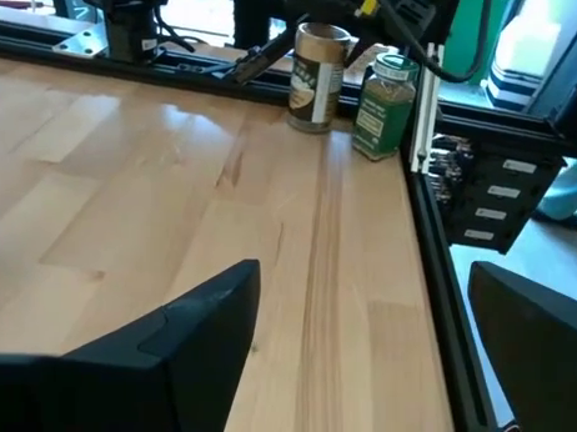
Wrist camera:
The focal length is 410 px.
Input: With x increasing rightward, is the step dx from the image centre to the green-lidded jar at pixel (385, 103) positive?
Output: yes
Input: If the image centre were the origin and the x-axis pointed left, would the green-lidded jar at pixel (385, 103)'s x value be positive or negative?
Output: negative
